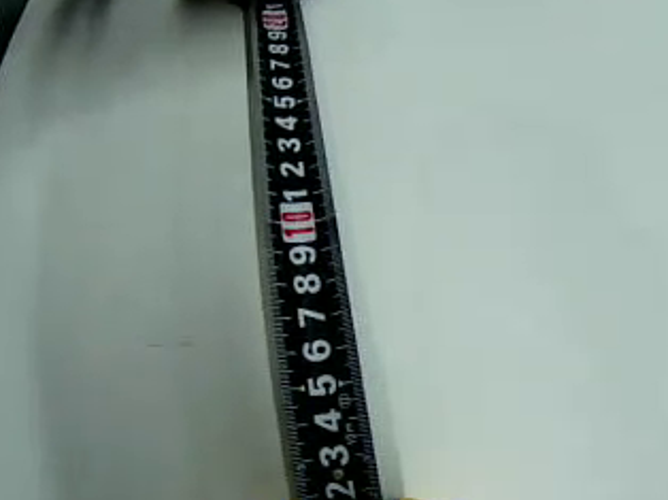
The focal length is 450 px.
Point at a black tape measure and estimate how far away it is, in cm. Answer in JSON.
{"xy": [318, 384], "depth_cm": 11.4}
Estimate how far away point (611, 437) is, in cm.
13.1
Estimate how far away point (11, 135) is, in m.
0.166
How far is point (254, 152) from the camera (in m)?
0.147
